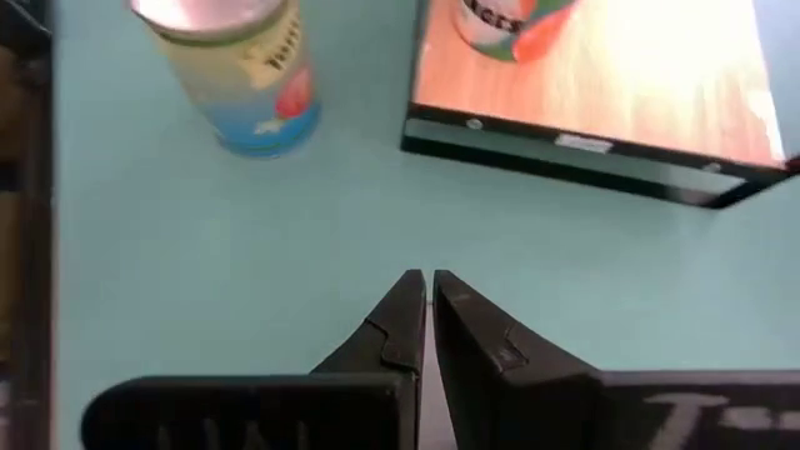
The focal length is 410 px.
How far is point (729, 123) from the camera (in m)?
0.216
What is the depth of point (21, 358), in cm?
20.8
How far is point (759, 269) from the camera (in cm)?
23.3
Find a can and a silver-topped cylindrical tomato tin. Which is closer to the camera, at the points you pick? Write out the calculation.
Can: at (509, 29), depth ≈ 20.1 cm
Silver-topped cylindrical tomato tin: at (231, 41), depth ≈ 15.9 cm
Comparison: 15.9 < 20.1
Answer: silver-topped cylindrical tomato tin
